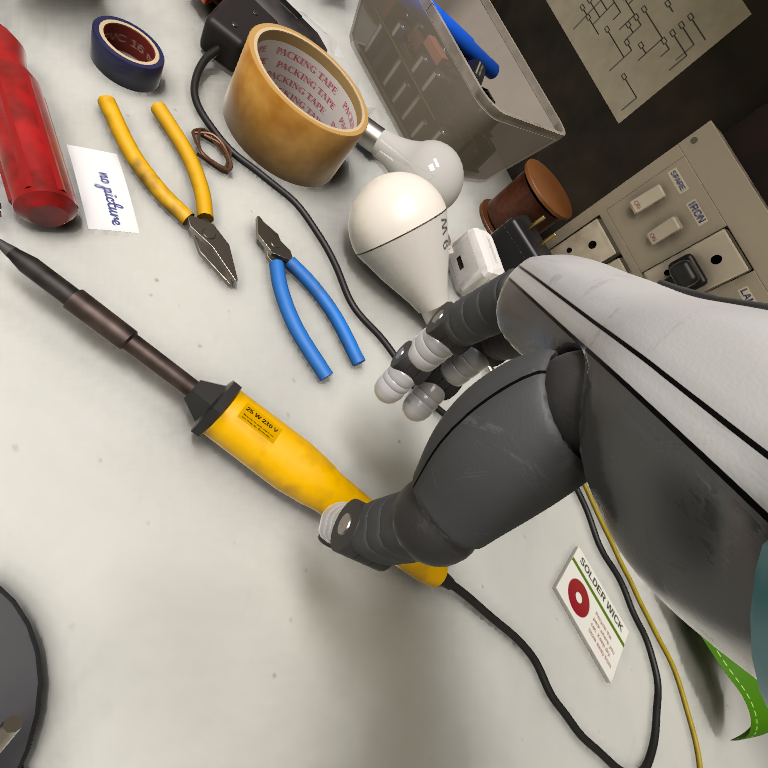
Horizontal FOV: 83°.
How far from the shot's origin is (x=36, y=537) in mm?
155

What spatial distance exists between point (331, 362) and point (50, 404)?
5.47 inches

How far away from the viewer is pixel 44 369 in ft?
0.577

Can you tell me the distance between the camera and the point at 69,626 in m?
0.151

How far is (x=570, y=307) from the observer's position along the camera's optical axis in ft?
0.301

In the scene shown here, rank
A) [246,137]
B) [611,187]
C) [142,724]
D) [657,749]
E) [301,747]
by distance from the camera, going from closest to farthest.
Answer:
[142,724] < [301,747] < [246,137] < [657,749] < [611,187]

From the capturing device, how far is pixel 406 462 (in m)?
0.272

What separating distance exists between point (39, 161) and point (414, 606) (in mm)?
275

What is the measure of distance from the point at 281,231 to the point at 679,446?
27.3 cm

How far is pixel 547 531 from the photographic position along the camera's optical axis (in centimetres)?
33.0

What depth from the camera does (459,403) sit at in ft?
0.311

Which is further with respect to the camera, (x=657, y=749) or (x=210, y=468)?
(x=657, y=749)

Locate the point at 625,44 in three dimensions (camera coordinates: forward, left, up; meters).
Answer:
(0.450, -0.250, 0.351)

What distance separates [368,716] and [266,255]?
0.813 ft

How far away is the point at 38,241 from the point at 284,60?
0.217 m

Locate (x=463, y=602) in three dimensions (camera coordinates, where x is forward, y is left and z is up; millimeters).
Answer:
(257, -47, -129)

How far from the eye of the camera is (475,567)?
0.895ft

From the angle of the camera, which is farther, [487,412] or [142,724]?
[142,724]

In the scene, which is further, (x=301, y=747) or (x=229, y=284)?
(x=229, y=284)

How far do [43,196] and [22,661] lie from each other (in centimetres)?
17.4

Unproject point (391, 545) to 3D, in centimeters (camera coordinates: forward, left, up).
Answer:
(11.1, -0.2, -4.1)

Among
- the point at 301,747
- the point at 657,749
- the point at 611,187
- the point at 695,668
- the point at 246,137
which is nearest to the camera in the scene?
the point at 301,747

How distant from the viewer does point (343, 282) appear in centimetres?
29.4
